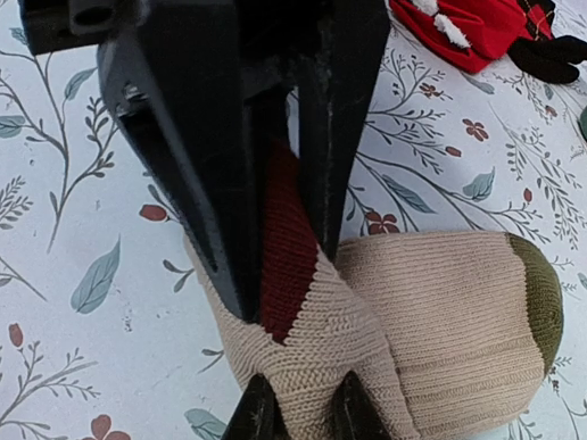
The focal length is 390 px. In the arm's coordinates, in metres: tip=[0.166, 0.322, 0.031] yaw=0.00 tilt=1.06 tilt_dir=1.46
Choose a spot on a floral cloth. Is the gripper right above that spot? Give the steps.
Floral cloth: at (82, 349)
Where the gripper would land: (290, 395)
Error right in the picture ≈ -0.070 m
Error up in the picture ≈ 0.009 m
Picture right, in the arm's axes = (cos(yaw), sin(yaw)) = (cos(0.00), sin(0.00)) = (1.000, 0.000)
Picture up, in the arm's axes = (-sin(yaw), cos(yaw)) = (0.000, 1.000)
Move = error right × picture right + error up × picture up = -0.070 × (1.000, 0.000) + 0.009 × (0.000, 1.000) = (-0.070, 0.009) m
Goal = tip + move = (0.166, 0.322) + (-0.070, 0.009) = (0.096, 0.331) m
Length of the move = √((-0.070)² + 0.009²) = 0.071 m
Lined up (within 0.02 m)? 0.071 ≥ 0.02, so no
